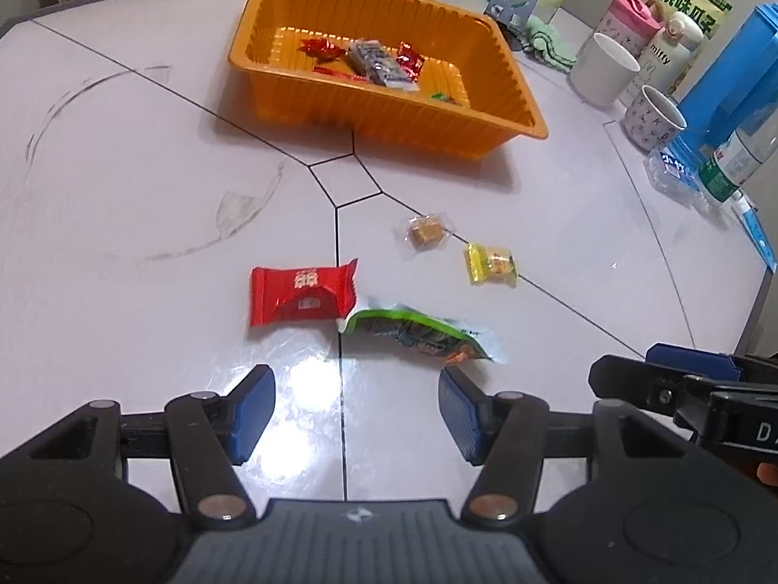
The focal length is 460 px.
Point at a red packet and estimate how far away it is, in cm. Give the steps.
Pixel: (309, 293)
Endpoints: (251, 297), (354, 288)
Apparent size = √((354 - 251)² + (297 - 288)²) = 103 px
Real size ≈ 6.3 cm
Distance = focal length · real size / apparent size = 460 · 6.3 / 103 = 28.1 cm
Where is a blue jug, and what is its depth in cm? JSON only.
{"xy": [719, 111], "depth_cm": 50.1}
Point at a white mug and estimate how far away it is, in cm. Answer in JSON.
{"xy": [603, 69], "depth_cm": 53.3}
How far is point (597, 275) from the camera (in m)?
0.397
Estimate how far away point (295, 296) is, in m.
0.269
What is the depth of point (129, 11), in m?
0.422
